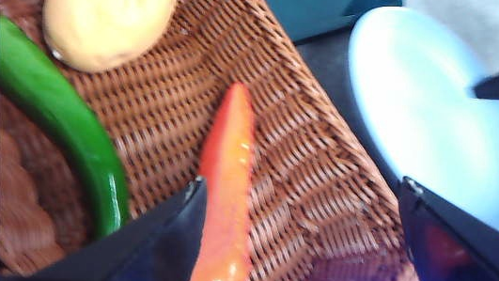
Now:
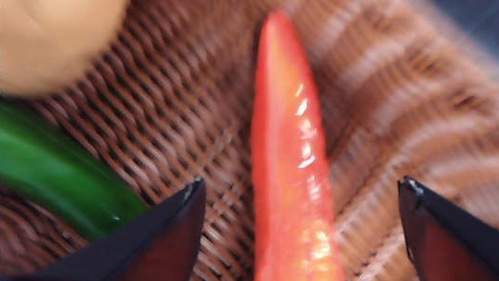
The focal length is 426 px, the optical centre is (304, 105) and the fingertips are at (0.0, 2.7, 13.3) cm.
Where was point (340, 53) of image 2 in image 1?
[276, 113]
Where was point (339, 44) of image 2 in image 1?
[277, 108]
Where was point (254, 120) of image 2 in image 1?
[208, 141]
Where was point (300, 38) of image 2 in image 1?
[252, 100]
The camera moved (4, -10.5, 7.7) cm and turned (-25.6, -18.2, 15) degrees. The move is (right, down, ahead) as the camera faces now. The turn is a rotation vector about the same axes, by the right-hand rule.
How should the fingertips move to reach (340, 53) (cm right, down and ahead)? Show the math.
In image 1: (276, 113)
Lens distortion: small
Corrected for the turn = (276, 113) rotated by (25.6, 18.2, -15) degrees = (394, -103)
Disparity in y = -103 - 53 = -156 px
Pixels from centre = -103 - 105 = -208 px
Depth = (focal length * move down - pixels from centre * move ahead) / disparity = (426 * (-10.5) - (-208) * 7.7) / (-156) = (-4473 - (-1601.6)) / (-156) = -2871.4 / (-156) = 18.4 cm
Right of the camera = (x - centre x) * depth / focal length = (340 - 304) * 18.4 / 426 = 1.6 cm
Down from the camera = (y - centre y) * depth / focal length = (53 - 105) * 18.4 / 426 = -2.2 cm
From the fingertips = (right, down, depth) - fingertips = (1.6, -2.2, 18.4) - (0.0, 2.7, 13.3) = (1.6, -4.9, 5.1) cm
If I closed now, would that point be between the fingertips? no
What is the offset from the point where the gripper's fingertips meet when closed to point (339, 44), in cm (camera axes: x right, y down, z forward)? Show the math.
In image 1: (277, 108)
Lens distortion: small
Corrected for the turn = (277, 108) rotated by (25.6, 18.2, -15) degrees = (394, -109)
Disparity in y = -109 - 44 = -153 px
Pixels from centre = -109 - 105 = -214 px
Depth = (focal length * move down - pixels from centre * move ahead) / disparity = (426 * (-10.5) - (-214) * 7.7) / (-153) = (-4473 - (-1647.8)) / (-153) = -2825.2 / (-153) = 18.5 cm
Right of the camera = (x - centre x) * depth / focal length = (339 - 304) * 18.5 / 426 = 1.5 cm
Down from the camera = (y - centre y) * depth / focal length = (44 - 105) * 18.5 / 426 = -2.6 cm
From the fingertips = (right, down, depth) - fingertips = (1.5, -2.6, 18.5) - (0.0, 2.7, 13.3) = (1.5, -5.3, 5.2) cm
If I closed now, would that point be between the fingertips? no
